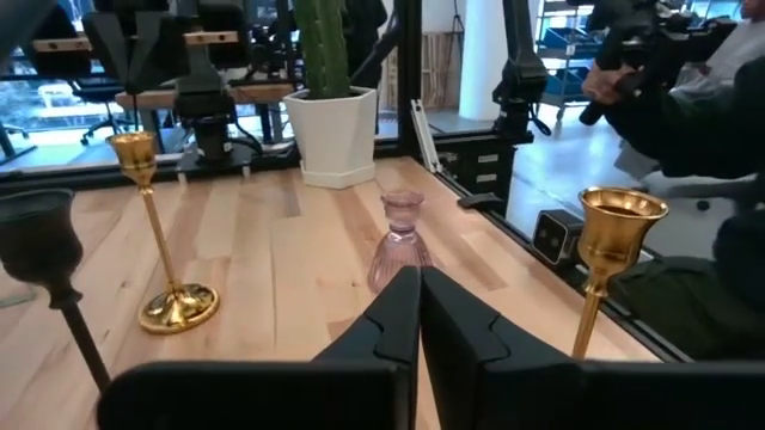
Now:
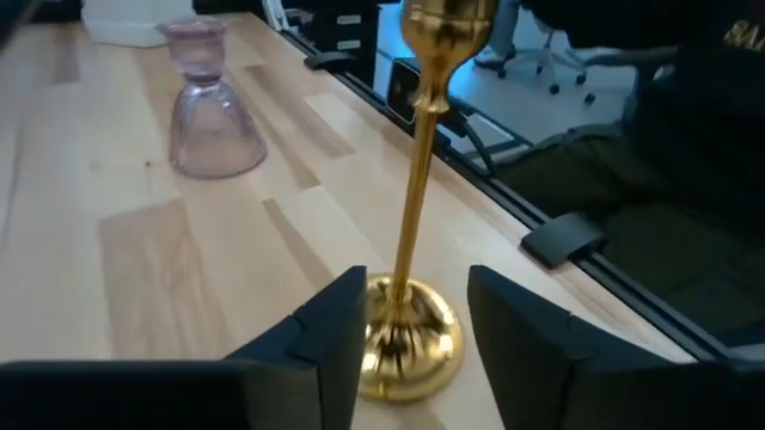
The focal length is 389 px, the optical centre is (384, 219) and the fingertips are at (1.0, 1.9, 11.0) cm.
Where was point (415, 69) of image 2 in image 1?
[562, 224]
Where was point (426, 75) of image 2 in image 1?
[594, 276]
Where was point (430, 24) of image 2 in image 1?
[598, 253]
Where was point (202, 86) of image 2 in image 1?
[401, 234]
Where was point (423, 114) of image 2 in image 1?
[591, 295]
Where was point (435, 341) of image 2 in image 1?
out of view
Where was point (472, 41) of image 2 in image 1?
[626, 262]
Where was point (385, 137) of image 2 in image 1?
[532, 274]
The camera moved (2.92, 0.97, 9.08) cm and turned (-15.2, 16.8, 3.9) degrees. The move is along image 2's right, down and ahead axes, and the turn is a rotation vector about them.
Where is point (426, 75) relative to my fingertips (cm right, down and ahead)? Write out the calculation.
Same point in image 1: (594, 276)
Lens distortion: small
Without the rotation = (594, 276) rotated by (15.2, -16.8, -3.9) degrees = (463, 162)
Shift in y = 162 - 75 = 87 px
Pixels from centre = 162 - 219 = -57 px
Depth = (focal length * move down - pixels from centre * move ahead) / shift = (389 * 0.97 - (-57) * 9.08) / 87 = (377.33 - (-517.56)) / 87 = 894.89 / 87 = 10.3 cm
Right of the camera = (x - centre x) * depth / focal length = (426 - 384) * 10.3 / 389 = 1.1 cm
Down from the camera = (y - centre y) * depth / focal length = (75 - 219) * 10.3 / 389 = -3.8 cm
From the fingertips = (right, down, depth) - fingertips = (1.1, -3.8, 10.3) - (1.0, 1.9, 11.0) = (0.1, -5.7, -0.7) cm
Between the fingers? no
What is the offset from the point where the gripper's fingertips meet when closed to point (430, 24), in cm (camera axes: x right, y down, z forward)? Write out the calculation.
Same point in image 1: (598, 253)
Lens distortion: small
Without the rotation = (598, 253) rotated by (15.2, -16.8, -3.9) degrees = (467, 140)
Shift in y = 140 - 24 = 116 px
Pixels from centre = 140 - 219 = -79 px
Depth = (focal length * move down - pixels from centre * move ahead) / shift = (389 * 0.97 - (-79) * 9.08) / 116 = (377.33 - (-717.32)) / 116 = 1094.65 / 116 = 9.4 cm
Right of the camera = (x - centre x) * depth / focal length = (430 - 384) * 9.4 / 389 = 1.1 cm
Down from the camera = (y - centre y) * depth / focal length = (24 - 219) * 9.4 / 389 = -4.7 cm
From the fingertips = (right, down, depth) - fingertips = (1.1, -4.7, 9.4) - (1.0, 1.9, 11.0) = (0.1, -6.6, -1.6) cm
Between the fingers? no
